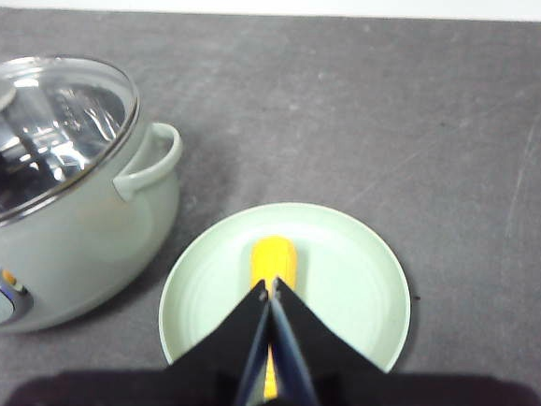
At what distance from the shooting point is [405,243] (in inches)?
15.29

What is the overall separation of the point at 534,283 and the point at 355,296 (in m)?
0.146

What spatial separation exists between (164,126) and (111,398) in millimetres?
319

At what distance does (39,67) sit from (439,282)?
16.67 inches

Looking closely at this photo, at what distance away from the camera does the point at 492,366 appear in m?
0.306

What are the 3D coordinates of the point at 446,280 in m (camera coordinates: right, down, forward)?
(0.149, 0.066, 0.358)

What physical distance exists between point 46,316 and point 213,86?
0.399m

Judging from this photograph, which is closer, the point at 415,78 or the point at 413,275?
the point at 413,275

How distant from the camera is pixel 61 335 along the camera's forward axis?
1.195 ft

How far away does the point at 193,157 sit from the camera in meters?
0.511

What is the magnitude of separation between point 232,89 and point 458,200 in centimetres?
34.7

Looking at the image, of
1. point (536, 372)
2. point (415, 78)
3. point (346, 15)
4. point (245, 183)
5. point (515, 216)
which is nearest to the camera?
point (536, 372)

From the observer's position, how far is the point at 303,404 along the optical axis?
82 millimetres

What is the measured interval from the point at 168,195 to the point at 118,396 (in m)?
0.335

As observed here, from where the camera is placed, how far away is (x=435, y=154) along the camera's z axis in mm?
464

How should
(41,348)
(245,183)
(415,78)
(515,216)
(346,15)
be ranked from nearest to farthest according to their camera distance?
(41,348) → (515,216) → (245,183) → (415,78) → (346,15)

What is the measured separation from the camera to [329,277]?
36.8 cm

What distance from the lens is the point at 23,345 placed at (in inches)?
14.21

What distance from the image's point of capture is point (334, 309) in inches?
13.66

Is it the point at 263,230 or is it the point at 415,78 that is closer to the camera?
the point at 263,230

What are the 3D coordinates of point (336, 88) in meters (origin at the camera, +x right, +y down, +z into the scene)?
(0.090, -0.156, 0.577)

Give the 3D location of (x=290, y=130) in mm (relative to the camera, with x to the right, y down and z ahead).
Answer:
(24, -91, 526)

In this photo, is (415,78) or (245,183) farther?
(415,78)
